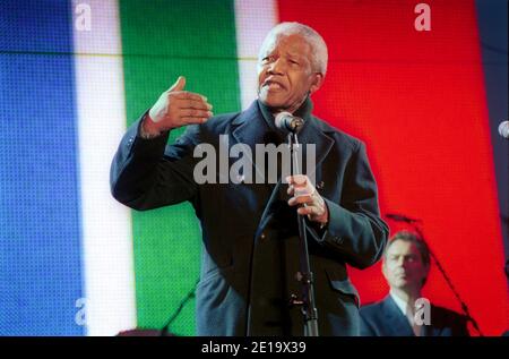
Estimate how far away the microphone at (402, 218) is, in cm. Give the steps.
Edges: (384, 215), (420, 221)
Real size across the line of sight: about 14.1 cm
Size in pixels = sqrt((420 - 384)^2 + (221 - 215)^2) = 36 px
Focal length: about 2050 px
Depth = focal length * real size / size in pixels = 2050 * 14.1 / 36 = 802.9 cm
